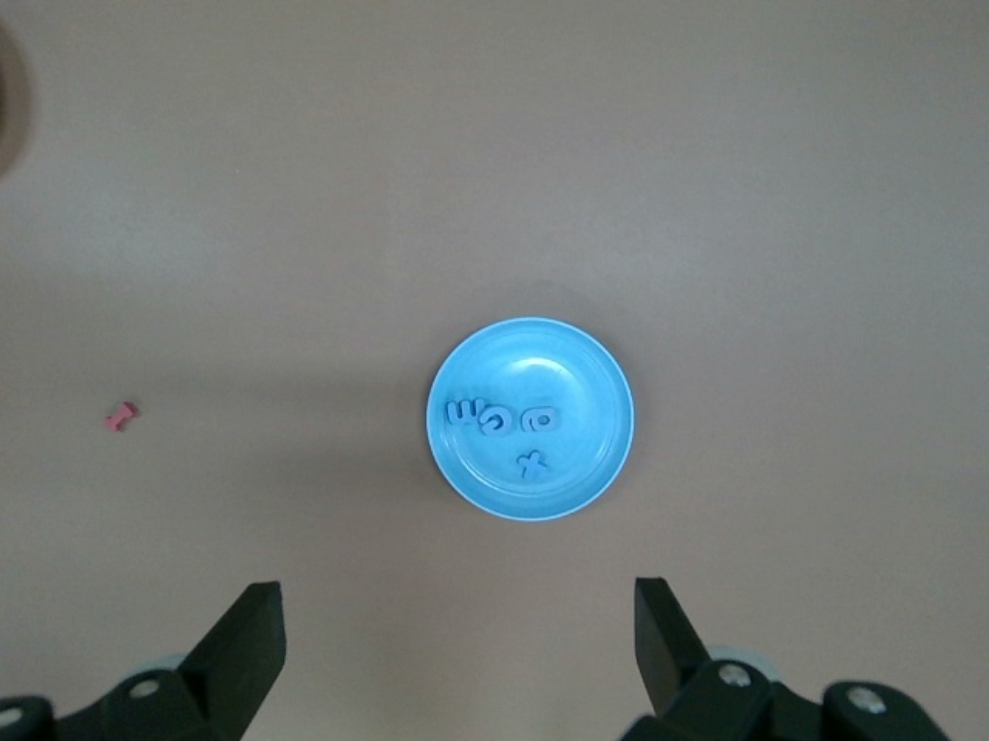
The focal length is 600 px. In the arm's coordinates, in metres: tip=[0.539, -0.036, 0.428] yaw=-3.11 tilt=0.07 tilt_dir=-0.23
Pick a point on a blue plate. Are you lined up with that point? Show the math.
Blue plate: at (530, 412)
Going straight down, the gripper lands at: (512, 390)
Gap right in the image ≈ 0.018 m
Gap up in the image ≈ -0.022 m
Image right, in the arm's axes = (cos(yaw), sin(yaw)) = (cos(-3.11), sin(-3.11)) = (-1.000, -0.032)
Image up, in the arm's axes = (-sin(yaw), cos(yaw)) = (0.032, -1.000)
Move = gap right × image right + gap up × image up = 0.018 × (-1.000, -0.032) + (-0.022) × (0.032, -1.000) = (-0.019, 0.021) m
Goal = tip + move = (0.539, -0.036) + (-0.019, 0.021) = (0.520, -0.015) m
Length of the move = √((-0.019)² + 0.021²) = 0.028 m
Lined up (within 0.02 m)? 0.028 ≥ 0.02, so no
